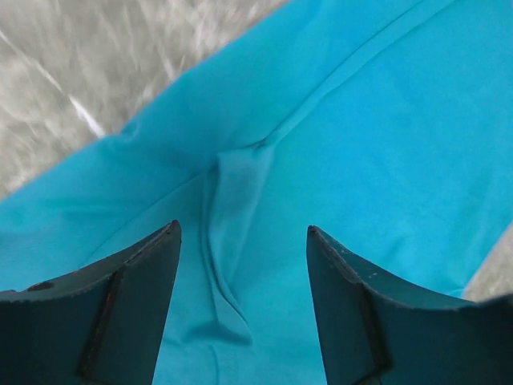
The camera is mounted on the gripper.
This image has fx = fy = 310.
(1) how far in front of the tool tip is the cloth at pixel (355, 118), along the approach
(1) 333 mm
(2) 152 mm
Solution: 2
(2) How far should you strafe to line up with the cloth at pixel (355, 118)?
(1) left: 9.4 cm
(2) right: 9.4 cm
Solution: 2
